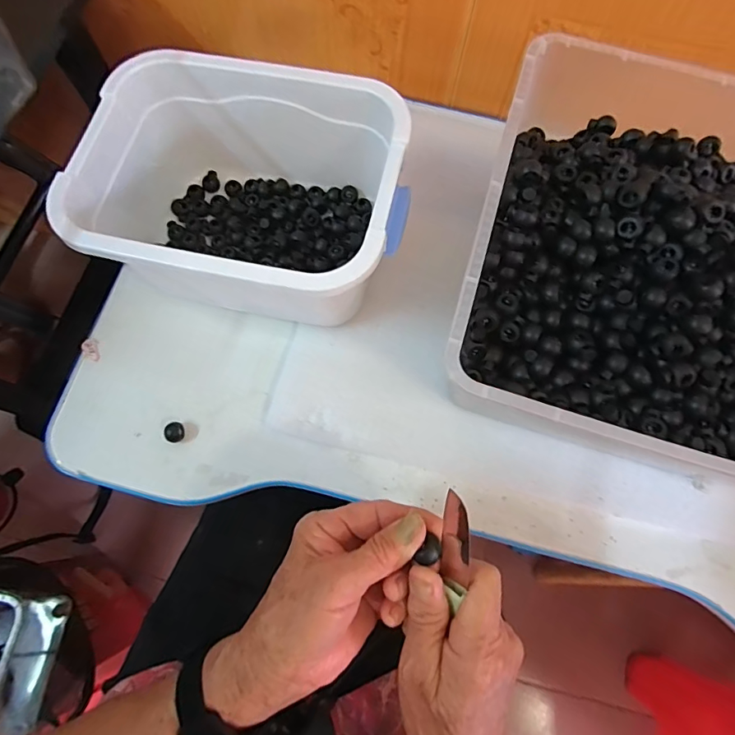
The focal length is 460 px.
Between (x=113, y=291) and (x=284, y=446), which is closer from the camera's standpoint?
(x=284, y=446)

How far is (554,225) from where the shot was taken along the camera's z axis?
0.33 m

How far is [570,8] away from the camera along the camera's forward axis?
0.41 meters

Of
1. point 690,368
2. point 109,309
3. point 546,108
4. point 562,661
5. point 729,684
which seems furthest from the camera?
point 562,661

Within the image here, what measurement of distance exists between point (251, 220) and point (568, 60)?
304mm

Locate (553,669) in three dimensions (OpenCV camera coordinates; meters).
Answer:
(0.484, 0.786, 1.206)

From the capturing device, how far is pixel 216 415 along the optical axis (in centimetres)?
42.1

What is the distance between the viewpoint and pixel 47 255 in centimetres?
122.1

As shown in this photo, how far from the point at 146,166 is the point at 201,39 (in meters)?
0.22

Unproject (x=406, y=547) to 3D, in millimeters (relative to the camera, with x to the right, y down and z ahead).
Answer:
(22, 103, 265)

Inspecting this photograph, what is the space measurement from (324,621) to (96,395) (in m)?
0.31

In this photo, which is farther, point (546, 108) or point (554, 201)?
point (546, 108)

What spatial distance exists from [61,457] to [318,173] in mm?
360

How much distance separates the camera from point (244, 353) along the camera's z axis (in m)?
0.44

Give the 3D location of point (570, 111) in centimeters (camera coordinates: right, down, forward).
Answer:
(17.6, -22.1, 40.1)

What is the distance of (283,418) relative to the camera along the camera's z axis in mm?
418

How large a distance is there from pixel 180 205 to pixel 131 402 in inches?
8.07

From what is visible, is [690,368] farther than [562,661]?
No

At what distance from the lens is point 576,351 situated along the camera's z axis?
315mm

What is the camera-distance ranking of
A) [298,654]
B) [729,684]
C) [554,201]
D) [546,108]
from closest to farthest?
[298,654] → [554,201] → [546,108] → [729,684]

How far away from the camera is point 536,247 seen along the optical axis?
1.089ft

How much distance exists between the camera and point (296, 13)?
478mm

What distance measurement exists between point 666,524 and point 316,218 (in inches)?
16.45
